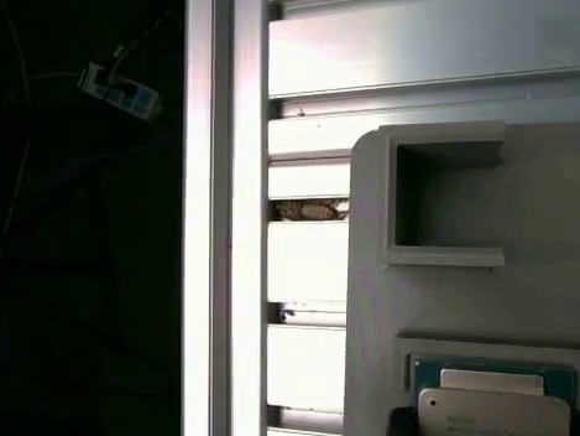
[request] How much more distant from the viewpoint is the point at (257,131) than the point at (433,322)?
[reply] 0.033 metres
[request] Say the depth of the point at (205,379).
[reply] 0.175 metres
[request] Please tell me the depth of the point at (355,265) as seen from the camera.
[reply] 0.170 metres
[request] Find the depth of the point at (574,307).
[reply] 0.140 metres
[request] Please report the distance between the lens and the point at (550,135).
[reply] 0.150 metres
